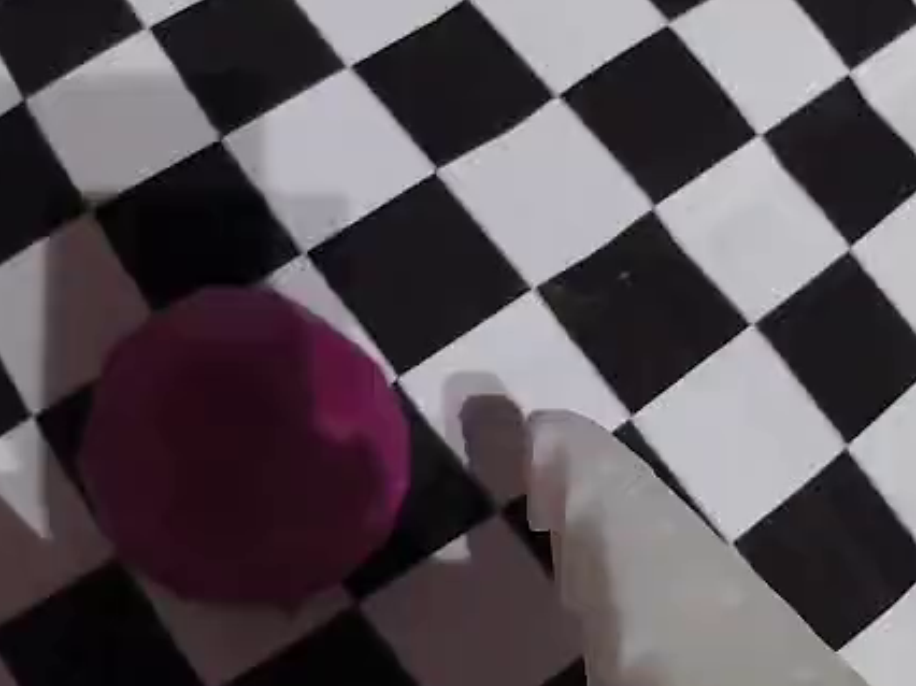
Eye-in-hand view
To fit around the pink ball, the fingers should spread 0.033 m.
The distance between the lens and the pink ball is 0.108 m.
